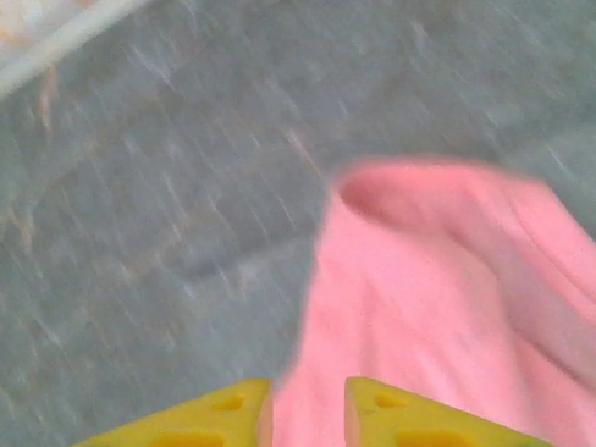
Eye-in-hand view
the pink t-shirt near (436, 297) from gripper fingertips: 0.106 m
